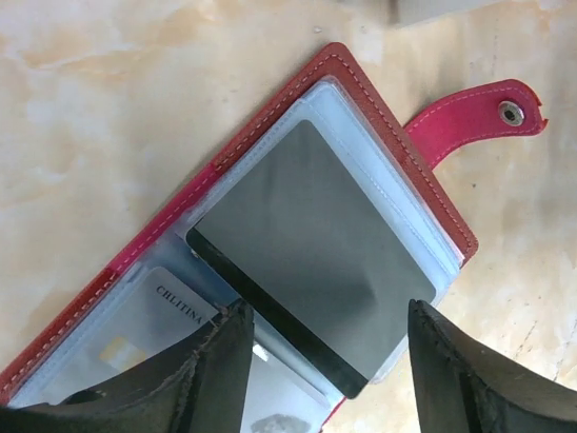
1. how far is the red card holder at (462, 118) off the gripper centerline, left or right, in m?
Close to 0.05 metres right.
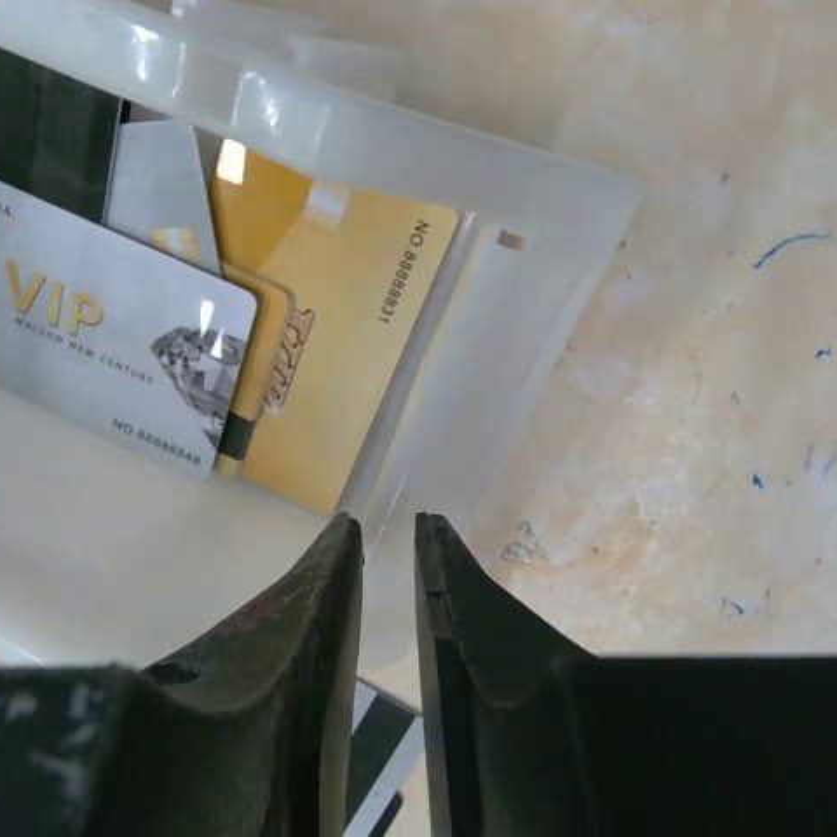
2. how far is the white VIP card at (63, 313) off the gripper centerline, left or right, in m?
Close to 0.09 metres left.
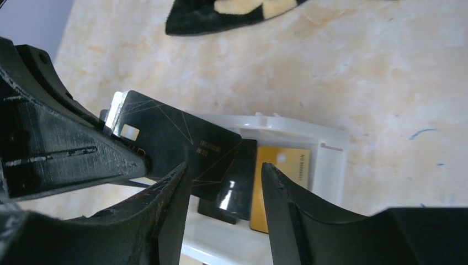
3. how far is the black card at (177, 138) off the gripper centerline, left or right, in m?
Close to 0.04 metres left.
